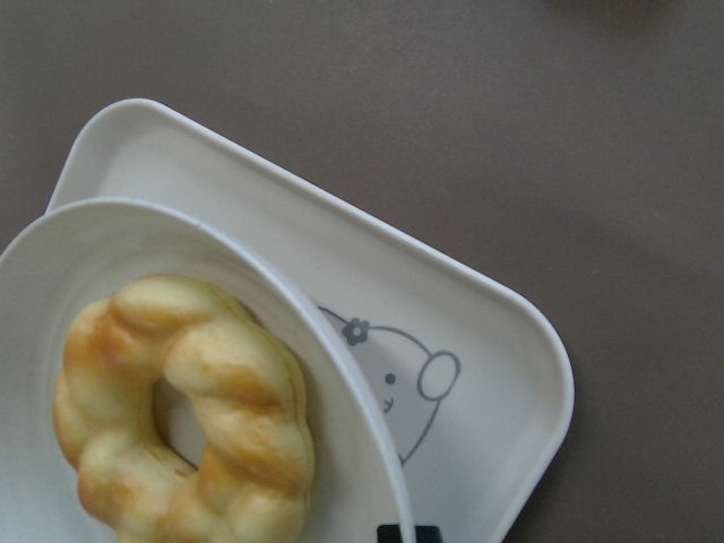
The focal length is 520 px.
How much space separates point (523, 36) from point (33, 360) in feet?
0.746

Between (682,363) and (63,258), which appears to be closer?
(682,363)

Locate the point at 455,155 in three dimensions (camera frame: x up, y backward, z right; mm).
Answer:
(39, -180, 32)

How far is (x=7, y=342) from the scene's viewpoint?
21.2 centimetres

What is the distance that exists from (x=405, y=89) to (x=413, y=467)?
133 mm

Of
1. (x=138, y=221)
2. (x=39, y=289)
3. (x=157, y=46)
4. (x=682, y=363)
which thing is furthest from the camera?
(x=157, y=46)

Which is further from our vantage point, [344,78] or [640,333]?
[344,78]

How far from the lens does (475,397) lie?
175mm

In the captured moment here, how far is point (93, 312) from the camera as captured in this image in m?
0.177

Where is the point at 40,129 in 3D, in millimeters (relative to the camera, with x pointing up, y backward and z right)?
(66, -247, -153)

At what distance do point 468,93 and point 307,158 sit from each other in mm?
63

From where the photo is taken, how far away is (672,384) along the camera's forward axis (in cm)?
15.8

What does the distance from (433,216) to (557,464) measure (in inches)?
3.57

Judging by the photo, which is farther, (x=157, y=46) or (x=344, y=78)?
(x=157, y=46)

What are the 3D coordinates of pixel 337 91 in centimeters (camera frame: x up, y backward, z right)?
(6.7, -19.5, -1.0)

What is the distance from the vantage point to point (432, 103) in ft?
0.601

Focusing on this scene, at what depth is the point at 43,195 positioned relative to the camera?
0.245 meters

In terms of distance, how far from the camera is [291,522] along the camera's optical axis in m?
0.160

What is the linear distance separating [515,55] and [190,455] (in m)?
0.178

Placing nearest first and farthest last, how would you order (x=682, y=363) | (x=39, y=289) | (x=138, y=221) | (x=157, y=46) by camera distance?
1. (x=682, y=363)
2. (x=138, y=221)
3. (x=39, y=289)
4. (x=157, y=46)

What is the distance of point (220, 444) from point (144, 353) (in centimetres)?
3.9

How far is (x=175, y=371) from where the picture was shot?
16.2cm

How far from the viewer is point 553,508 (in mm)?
169
